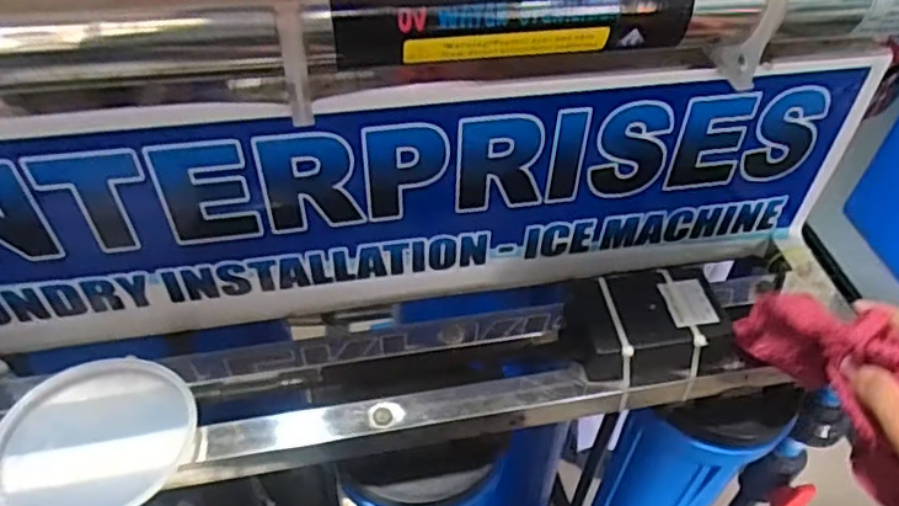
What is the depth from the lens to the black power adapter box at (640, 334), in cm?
47.9
